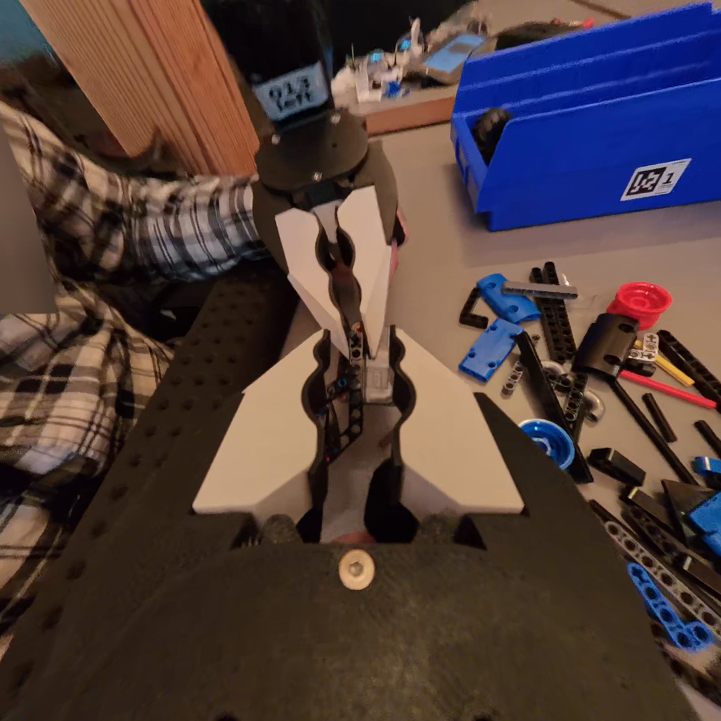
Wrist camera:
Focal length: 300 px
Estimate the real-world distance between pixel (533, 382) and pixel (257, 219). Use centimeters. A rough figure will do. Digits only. 22
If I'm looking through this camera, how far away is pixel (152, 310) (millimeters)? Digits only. 509
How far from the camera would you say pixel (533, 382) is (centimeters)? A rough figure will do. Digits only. 21
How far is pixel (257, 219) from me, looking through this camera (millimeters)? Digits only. 190
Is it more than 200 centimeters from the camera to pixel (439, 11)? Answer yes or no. No
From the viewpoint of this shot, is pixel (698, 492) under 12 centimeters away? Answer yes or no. No
